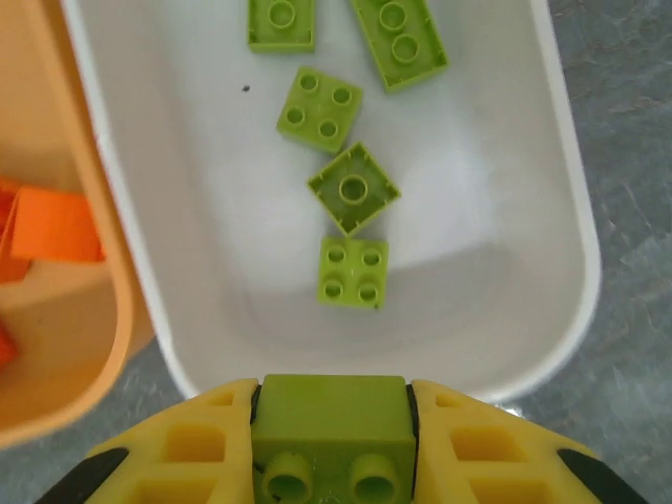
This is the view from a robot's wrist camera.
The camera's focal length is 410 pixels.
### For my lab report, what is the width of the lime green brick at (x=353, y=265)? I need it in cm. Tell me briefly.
Probably around 3 cm.

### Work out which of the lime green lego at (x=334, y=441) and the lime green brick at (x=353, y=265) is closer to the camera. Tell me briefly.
Closer: the lime green lego

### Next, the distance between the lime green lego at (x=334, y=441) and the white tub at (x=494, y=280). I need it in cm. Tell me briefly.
Somewhere around 16 cm.

